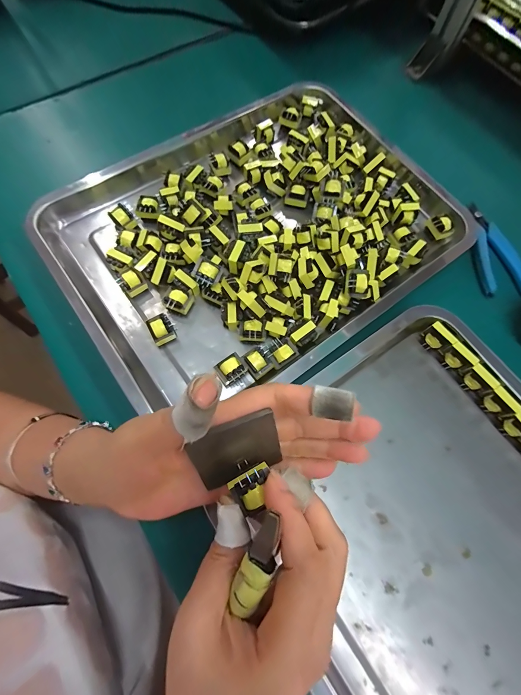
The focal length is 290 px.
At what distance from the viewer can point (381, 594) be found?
216 mm

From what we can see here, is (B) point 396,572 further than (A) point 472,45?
No

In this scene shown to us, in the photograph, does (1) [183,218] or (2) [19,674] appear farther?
(1) [183,218]

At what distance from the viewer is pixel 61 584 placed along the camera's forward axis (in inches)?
7.88

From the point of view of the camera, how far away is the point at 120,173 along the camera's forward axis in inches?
12.11

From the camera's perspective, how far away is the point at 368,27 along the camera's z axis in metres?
0.458

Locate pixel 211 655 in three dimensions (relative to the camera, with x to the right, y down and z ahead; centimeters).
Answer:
(-2.2, 13.6, 12.9)

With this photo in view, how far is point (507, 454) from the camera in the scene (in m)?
0.259

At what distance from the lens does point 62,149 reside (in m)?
0.433

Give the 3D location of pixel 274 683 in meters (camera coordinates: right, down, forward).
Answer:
(0.005, 0.132, 0.115)

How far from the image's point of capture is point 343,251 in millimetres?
259

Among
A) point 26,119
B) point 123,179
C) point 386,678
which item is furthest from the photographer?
point 26,119

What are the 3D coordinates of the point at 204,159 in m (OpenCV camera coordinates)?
(-0.068, -0.225, 0.350)

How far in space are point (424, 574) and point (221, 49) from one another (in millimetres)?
690

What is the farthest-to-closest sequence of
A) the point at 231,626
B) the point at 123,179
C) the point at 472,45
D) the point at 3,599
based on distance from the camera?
the point at 472,45 → the point at 123,179 → the point at 3,599 → the point at 231,626

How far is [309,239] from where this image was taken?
0.295 metres

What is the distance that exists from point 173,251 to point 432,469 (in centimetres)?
30.5

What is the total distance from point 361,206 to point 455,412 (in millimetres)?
218

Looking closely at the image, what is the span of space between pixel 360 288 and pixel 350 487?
169 mm

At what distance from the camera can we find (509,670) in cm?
20.6

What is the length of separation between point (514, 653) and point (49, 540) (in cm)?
34.6

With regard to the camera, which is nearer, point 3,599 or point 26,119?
point 3,599

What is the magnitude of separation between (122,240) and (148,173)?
114 millimetres
